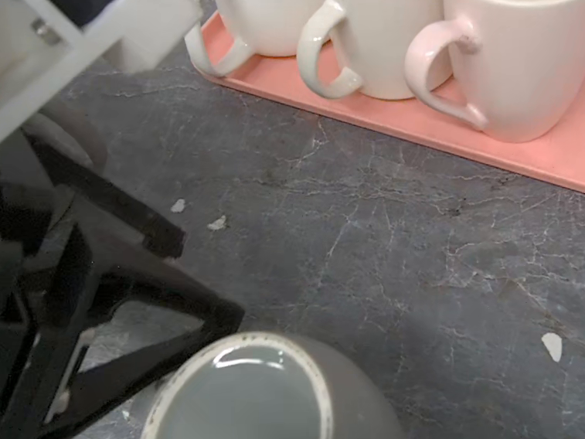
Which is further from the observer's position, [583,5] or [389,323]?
[389,323]

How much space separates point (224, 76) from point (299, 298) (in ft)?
0.514

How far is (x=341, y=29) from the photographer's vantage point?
287 mm

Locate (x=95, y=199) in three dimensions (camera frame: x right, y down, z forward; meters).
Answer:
(-0.076, -0.009, 0.233)

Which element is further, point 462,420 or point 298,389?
point 462,420

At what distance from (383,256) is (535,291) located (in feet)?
0.258

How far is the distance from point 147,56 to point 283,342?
87 millimetres

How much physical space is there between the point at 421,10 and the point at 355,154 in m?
0.089

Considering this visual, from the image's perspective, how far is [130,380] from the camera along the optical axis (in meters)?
0.194

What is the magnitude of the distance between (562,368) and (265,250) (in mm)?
162

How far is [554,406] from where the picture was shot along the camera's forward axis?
21.5cm

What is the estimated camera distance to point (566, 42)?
21.0 cm

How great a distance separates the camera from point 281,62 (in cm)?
36.8

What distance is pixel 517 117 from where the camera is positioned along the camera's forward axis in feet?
0.837

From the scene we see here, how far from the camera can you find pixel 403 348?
0.816 ft

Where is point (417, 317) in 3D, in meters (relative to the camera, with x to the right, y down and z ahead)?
(0.063, 0.045, 0.254)

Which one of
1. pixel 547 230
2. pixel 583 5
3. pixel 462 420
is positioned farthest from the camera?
pixel 547 230

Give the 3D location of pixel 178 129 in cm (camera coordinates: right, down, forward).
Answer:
(-7.1, -5.7, 36.4)

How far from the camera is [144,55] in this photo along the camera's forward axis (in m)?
0.161

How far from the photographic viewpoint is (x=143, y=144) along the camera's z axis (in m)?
0.366

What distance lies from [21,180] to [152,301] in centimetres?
5.0

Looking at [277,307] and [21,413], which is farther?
[277,307]

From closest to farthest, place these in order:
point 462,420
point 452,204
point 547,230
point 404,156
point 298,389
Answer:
point 298,389 < point 462,420 < point 547,230 < point 452,204 < point 404,156
